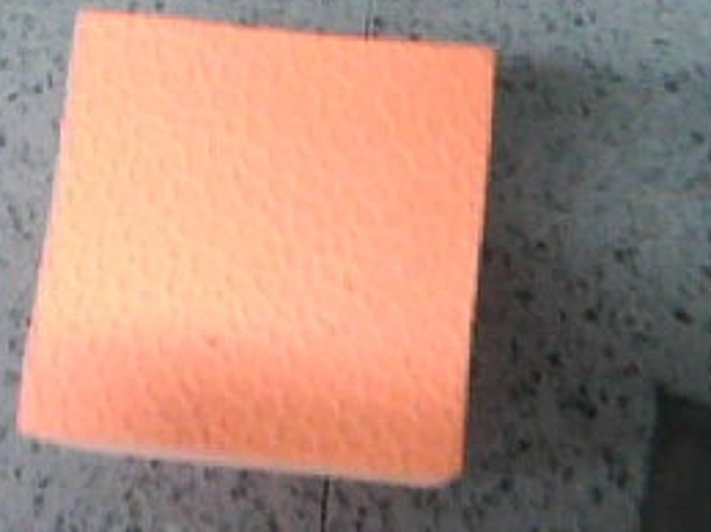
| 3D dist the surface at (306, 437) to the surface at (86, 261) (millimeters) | 39 |
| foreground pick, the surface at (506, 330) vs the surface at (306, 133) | surface at (306, 133) |
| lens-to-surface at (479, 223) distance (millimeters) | 190 |
